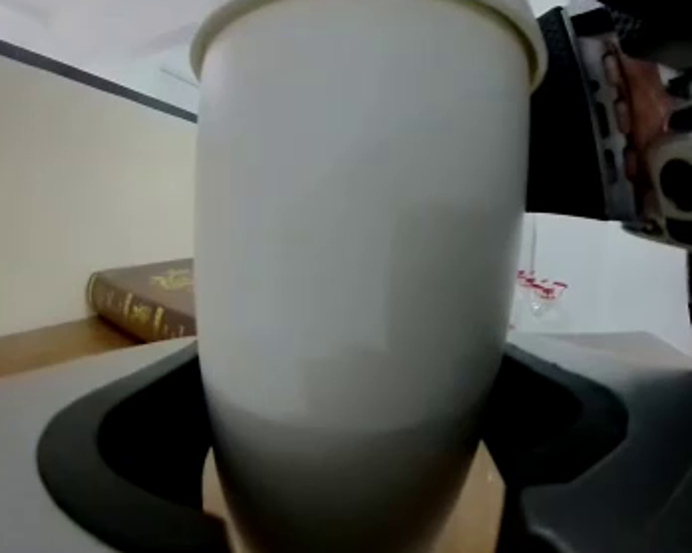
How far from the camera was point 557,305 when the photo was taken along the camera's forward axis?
1.365 m

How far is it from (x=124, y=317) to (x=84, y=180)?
0.159 m

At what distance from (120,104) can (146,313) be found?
0.824 ft

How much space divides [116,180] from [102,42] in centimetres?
337.6

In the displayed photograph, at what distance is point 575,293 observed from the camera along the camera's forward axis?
1385 millimetres

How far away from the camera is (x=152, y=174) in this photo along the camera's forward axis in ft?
1.124

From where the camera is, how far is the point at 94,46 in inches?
75.49

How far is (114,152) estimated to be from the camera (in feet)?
0.928

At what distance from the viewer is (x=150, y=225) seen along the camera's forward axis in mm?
358

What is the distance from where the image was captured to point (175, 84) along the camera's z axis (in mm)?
2745

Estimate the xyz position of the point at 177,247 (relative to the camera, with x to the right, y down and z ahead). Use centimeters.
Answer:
(-24.8, -3.3, 41.4)

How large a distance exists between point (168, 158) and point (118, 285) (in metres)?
0.199

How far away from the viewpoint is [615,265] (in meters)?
1.144

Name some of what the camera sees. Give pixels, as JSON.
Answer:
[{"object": "white bottle", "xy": [350, 285]}]

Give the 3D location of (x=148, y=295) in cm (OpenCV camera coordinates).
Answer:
(-17.9, 2.5, 25.3)
